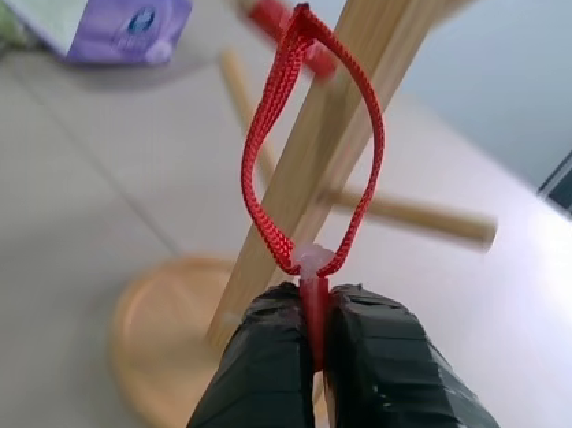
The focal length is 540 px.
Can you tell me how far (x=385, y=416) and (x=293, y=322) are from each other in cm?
2.2

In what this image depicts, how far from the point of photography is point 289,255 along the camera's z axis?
4.05 inches

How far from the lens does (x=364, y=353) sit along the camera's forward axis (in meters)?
0.07

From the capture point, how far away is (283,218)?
0.705 feet

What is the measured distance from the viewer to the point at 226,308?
0.860 feet

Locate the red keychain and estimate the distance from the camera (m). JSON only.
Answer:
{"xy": [307, 137], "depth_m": 0.190}

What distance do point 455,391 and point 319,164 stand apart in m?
0.13

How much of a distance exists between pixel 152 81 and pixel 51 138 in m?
0.13

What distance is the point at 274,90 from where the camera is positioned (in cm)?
10.8

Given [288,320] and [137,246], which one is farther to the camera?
[137,246]

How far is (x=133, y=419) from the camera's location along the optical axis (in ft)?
0.81

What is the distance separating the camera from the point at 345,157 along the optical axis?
0.20 m

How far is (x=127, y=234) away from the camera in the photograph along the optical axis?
0.33 metres

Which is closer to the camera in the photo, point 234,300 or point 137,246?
point 234,300

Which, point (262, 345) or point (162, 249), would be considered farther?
point (162, 249)

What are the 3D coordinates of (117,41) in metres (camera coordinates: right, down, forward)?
(-0.126, -0.127, 0.404)

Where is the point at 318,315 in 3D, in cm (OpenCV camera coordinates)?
(0.5, 1.7, 9.1)
